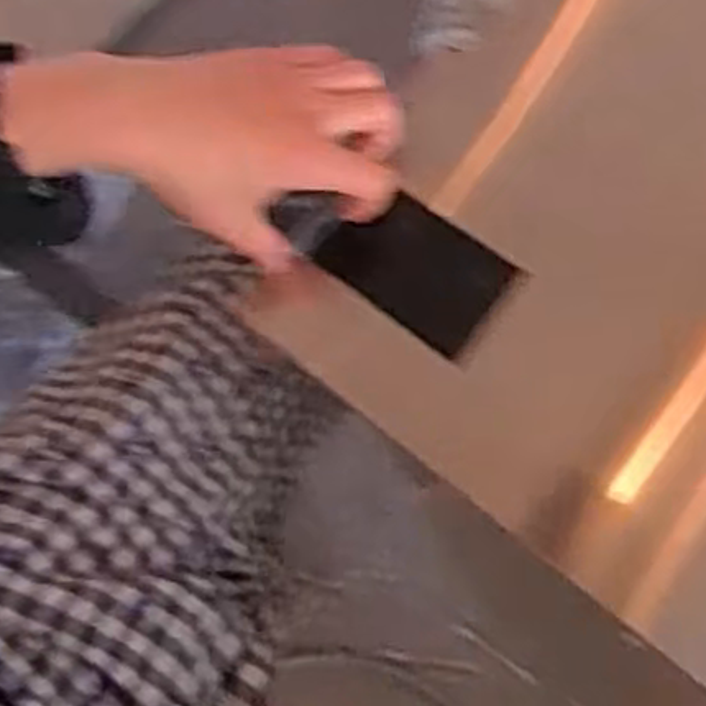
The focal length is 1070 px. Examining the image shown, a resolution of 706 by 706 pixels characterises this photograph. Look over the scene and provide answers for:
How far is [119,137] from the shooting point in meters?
0.471

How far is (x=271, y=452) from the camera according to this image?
0.659m

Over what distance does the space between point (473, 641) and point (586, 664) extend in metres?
0.100

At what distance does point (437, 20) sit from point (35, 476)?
2.422 feet

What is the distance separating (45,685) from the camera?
508mm

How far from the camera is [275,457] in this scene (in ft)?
2.178

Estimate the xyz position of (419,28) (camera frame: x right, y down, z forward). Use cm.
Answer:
(7.0, -35.2, 112.4)

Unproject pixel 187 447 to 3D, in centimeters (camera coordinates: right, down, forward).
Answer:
(-8.2, 4.4, 59.0)

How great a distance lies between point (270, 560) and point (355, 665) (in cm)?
41.5

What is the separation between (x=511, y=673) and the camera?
0.968 metres

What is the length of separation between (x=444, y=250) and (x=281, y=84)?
0.129 meters

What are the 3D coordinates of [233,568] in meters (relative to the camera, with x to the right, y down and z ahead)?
(-0.059, 0.109, 0.616)

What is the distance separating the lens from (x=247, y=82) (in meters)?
0.494

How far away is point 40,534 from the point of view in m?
0.538

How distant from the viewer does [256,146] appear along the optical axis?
1.609 feet

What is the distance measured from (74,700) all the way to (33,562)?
2.40 inches

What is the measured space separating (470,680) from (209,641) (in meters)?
0.485

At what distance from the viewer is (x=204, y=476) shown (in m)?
0.592
